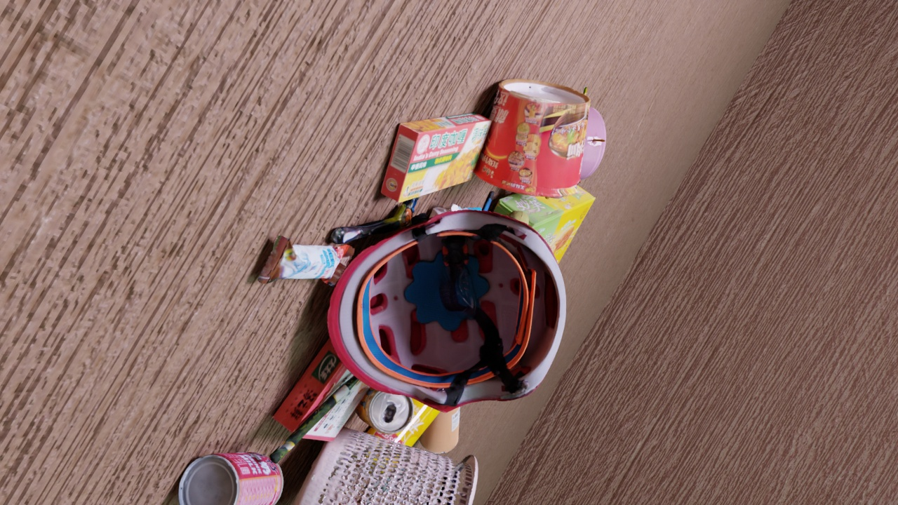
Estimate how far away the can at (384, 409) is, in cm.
82.6
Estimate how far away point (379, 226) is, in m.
0.660
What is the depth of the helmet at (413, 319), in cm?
69.9
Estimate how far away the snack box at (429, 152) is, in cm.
69.4
